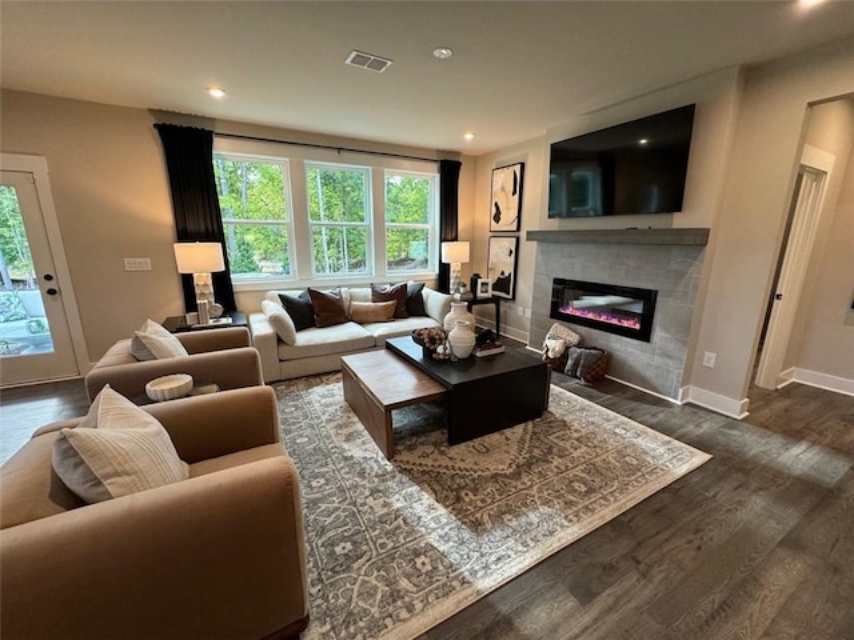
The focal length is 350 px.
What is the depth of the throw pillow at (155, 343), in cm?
201.8
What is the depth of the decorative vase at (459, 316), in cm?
261.9
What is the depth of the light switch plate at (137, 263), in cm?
341.3
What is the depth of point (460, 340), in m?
2.543
